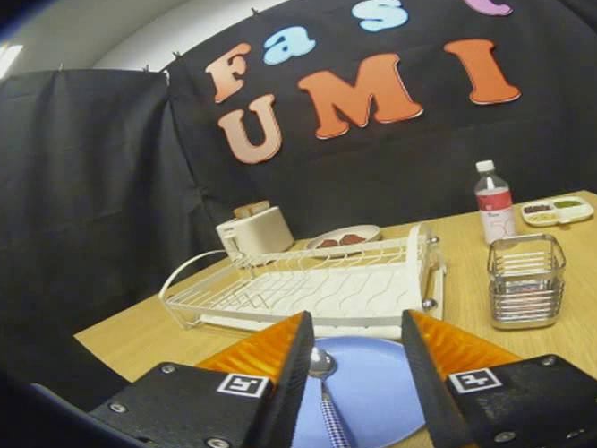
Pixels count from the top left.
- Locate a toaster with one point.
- (255, 231)
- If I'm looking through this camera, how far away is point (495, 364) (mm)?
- 76 mm
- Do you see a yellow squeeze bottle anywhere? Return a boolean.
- False
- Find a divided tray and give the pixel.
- (558, 211)
